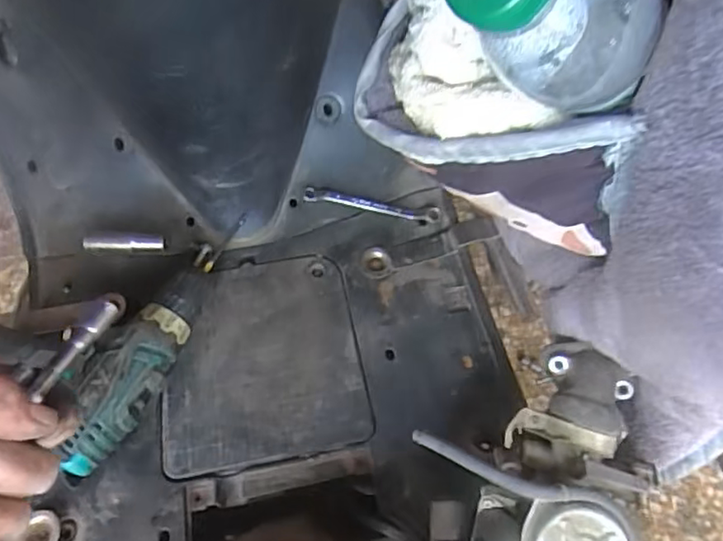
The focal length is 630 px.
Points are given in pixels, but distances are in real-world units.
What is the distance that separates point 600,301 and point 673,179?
0.130 m

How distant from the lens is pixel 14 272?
0.937 meters

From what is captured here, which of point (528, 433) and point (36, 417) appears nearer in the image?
point (36, 417)

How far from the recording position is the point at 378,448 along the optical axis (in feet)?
1.655

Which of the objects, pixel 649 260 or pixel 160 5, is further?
pixel 160 5

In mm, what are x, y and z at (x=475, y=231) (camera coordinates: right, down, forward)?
(110, -38, 603)

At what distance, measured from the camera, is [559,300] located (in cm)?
44.4

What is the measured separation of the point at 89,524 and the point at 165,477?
0.208ft

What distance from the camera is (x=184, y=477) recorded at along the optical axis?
0.497 m

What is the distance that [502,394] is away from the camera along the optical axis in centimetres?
52.6

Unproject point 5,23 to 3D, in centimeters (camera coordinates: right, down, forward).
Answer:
(-31.3, -21.8, 55.2)

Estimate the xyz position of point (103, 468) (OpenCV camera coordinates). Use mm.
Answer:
(-204, 157, 495)

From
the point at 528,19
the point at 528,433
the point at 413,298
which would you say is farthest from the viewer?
the point at 413,298

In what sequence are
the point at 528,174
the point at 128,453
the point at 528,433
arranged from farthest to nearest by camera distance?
1. the point at 128,453
2. the point at 528,433
3. the point at 528,174

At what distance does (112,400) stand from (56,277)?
0.622ft

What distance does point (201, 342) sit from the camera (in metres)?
0.556

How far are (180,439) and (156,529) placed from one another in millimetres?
71

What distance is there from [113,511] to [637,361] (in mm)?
394

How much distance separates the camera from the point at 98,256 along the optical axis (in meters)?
0.614

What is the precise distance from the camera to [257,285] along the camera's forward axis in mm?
594

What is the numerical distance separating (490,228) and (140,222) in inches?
13.63

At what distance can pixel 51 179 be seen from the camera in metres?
0.615

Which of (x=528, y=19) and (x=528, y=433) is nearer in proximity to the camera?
(x=528, y=19)
